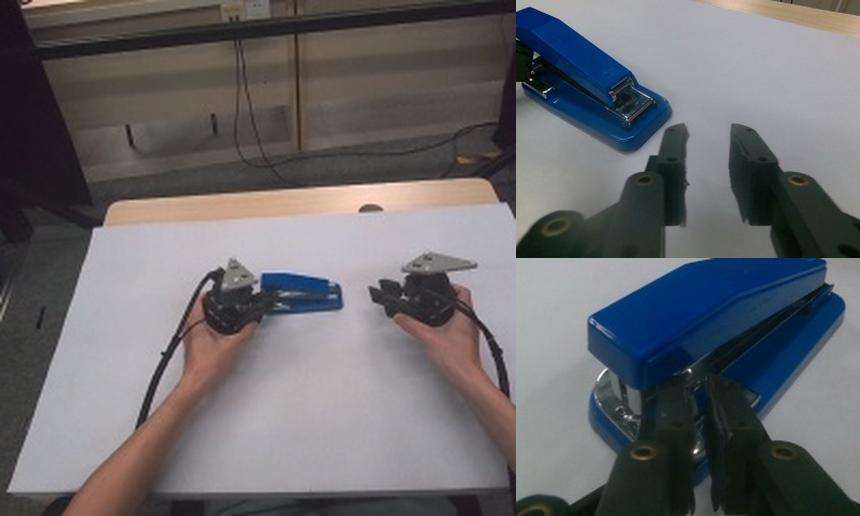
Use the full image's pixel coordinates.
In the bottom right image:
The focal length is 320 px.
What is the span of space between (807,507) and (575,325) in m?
0.147

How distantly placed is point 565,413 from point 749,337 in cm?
8.2

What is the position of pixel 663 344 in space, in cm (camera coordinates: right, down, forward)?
(-0.7, -1.1, 8.4)

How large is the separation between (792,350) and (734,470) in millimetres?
88

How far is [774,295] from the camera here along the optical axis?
11.0 cm

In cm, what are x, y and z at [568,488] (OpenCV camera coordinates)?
(-4.4, 3.8, 11.7)

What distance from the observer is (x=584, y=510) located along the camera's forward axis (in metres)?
0.064

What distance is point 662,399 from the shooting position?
8.2 cm

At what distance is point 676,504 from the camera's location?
7.5 cm

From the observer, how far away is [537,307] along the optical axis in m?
0.175

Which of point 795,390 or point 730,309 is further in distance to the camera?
point 795,390

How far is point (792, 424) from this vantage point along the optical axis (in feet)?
0.448

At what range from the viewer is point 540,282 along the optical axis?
0.189 metres

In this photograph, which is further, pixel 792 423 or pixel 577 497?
pixel 792 423

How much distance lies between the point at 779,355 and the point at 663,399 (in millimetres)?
78

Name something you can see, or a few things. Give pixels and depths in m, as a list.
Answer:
- stapler (713,300): 0.095 m

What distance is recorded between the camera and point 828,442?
0.434 ft

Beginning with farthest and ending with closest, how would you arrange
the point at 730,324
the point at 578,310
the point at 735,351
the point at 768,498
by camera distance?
the point at 578,310, the point at 735,351, the point at 730,324, the point at 768,498
